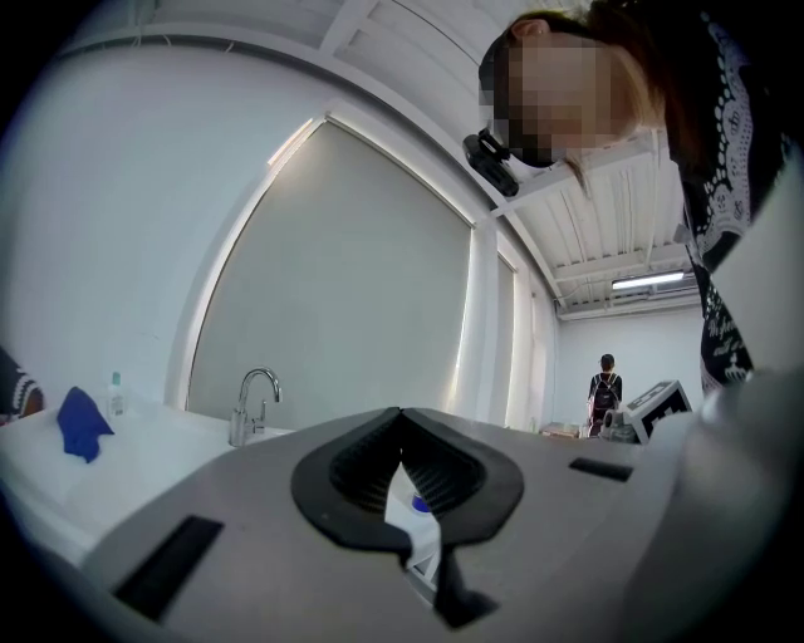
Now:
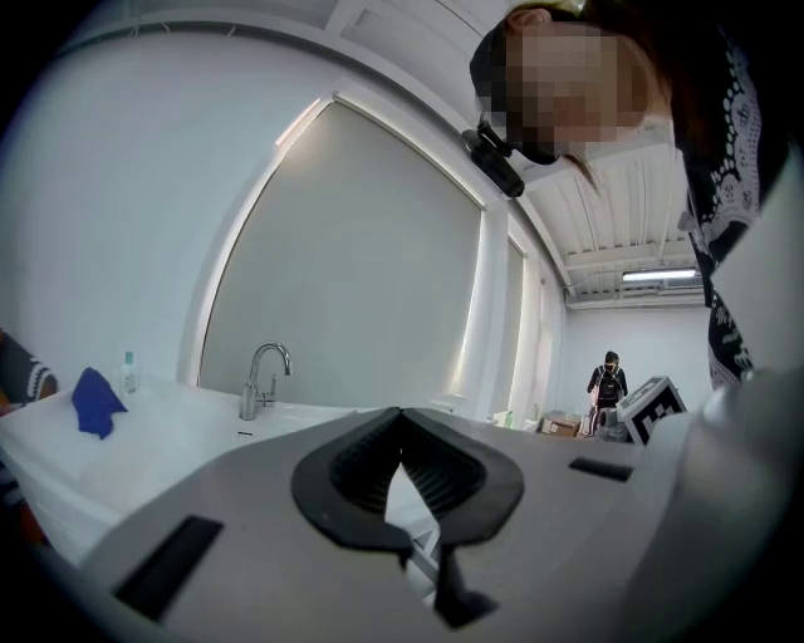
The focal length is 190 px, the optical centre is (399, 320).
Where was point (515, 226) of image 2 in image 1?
[504, 242]
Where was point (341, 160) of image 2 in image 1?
[332, 180]
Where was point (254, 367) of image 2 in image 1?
[243, 392]
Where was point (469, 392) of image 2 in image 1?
[465, 409]
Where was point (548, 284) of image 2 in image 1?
[538, 297]
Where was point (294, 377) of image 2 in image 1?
[284, 403]
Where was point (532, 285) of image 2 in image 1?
[523, 299]
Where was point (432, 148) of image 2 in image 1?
[422, 168]
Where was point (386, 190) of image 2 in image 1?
[377, 210]
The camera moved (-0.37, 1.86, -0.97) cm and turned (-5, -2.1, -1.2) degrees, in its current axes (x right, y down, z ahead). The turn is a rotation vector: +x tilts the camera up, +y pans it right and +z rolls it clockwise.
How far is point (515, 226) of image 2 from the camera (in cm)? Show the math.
Same point in image 1: (504, 242)
Lens distortion: too large to triangulate
Estimated depth ≈ 176.1 cm
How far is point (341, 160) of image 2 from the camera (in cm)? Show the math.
Same point in image 1: (332, 180)
Lens distortion: too large to triangulate
Estimated depth ≈ 82.9 cm
